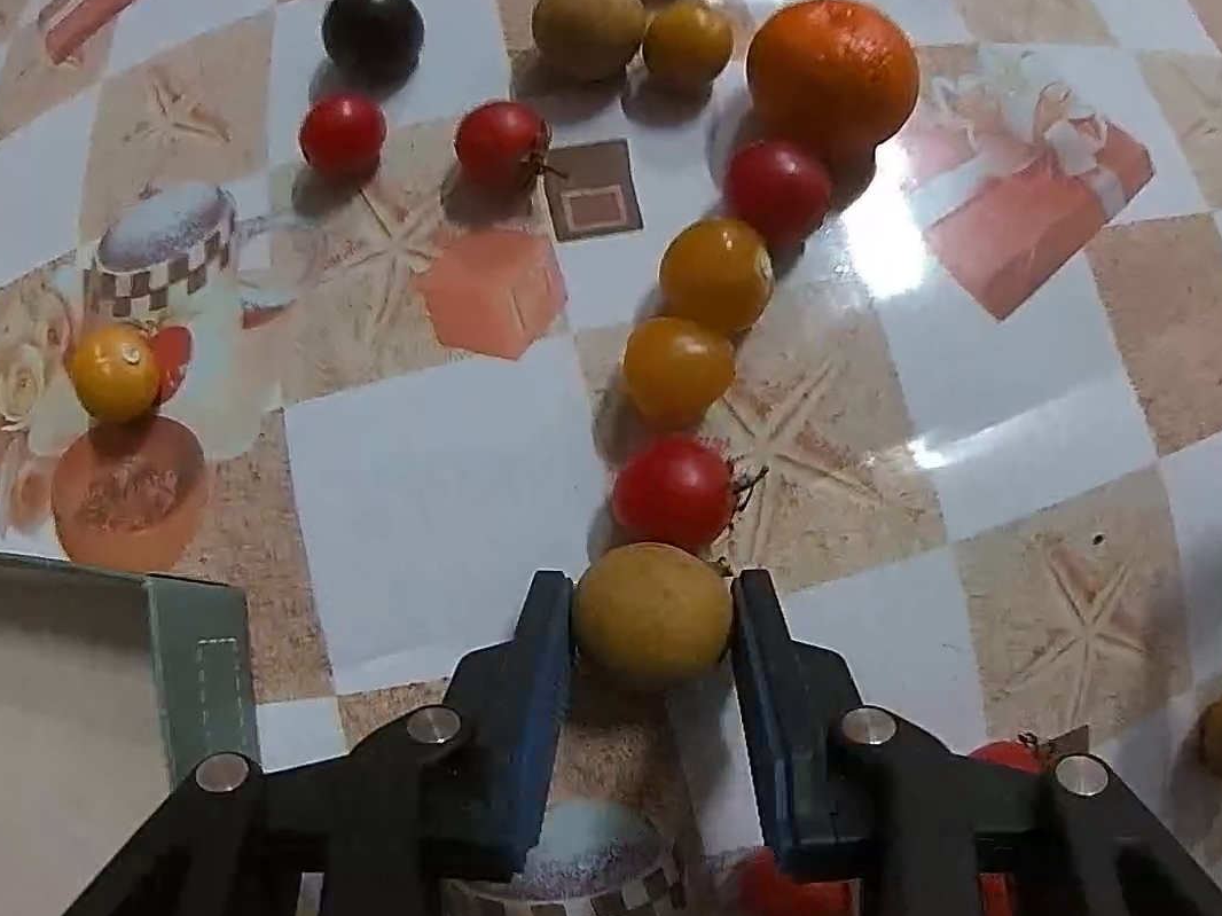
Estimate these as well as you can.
1. Picture a shutter sliding up over the image from the bottom. Which gets covered first: the smooth red cherry tomato near (343, 131) or the tan fruit near (655, 611)?
the tan fruit
2. Counting objects from the left edge of the photo, would the smooth red cherry tomato near (343, 131) be counted before the tan fruit near (655, 611)?
yes
3. Once the photo is flipped top to bottom, which side of the frame holds the smooth red cherry tomato near (343, 131), right or left?
left
4. If you cropped rows off the bottom of the photo one at a time, which of the tan fruit near (655, 611) or the smooth red cherry tomato near (343, 131) would disappear first?
the tan fruit
